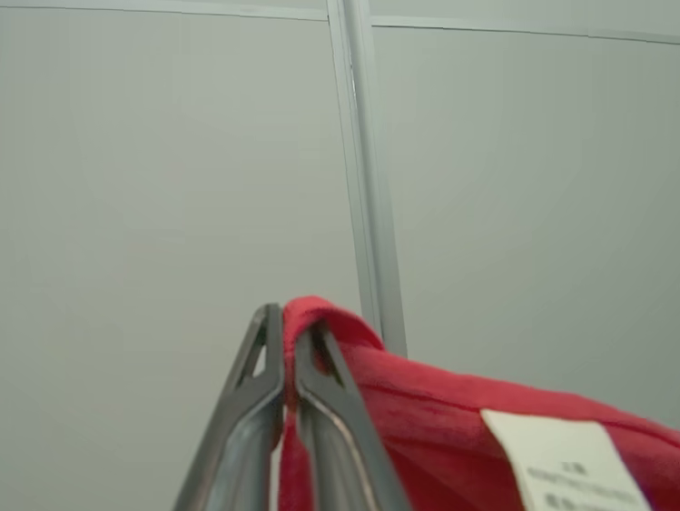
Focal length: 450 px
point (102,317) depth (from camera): 569 millimetres.
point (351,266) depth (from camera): 715 millimetres.
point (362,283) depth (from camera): 718 millimetres.
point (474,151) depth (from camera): 818 millimetres.
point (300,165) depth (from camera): 704 millimetres.
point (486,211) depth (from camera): 812 millimetres.
